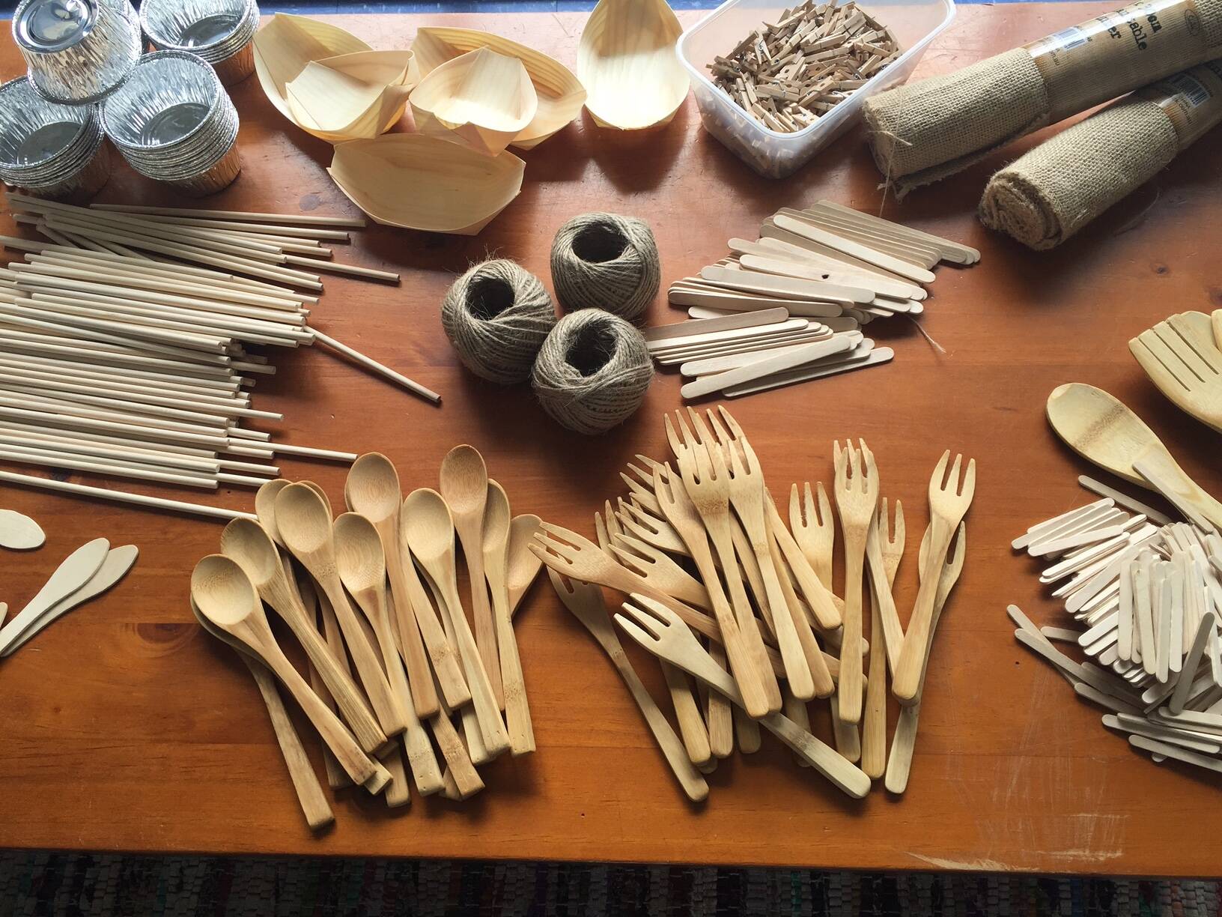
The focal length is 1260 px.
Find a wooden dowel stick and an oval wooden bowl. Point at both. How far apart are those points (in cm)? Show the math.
Wooden dowel stick: at (235, 214), depth: about 92.3 cm
Oval wooden bowl: at (425, 182), depth: about 93.2 cm
Offset in the image plane: about 14.1 cm
Depth offset = 93.2 - 92.3 = 0.9 cm
Total distance = sqrt(offset in the image plane^2 + depth offset^2) = sqrt(14.1^2 + 0.9^2) = 14.1 cm
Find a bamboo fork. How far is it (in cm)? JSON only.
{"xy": [715, 527], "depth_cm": 79.5}
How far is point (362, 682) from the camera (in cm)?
77.4
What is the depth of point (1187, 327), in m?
0.86
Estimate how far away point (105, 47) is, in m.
0.90
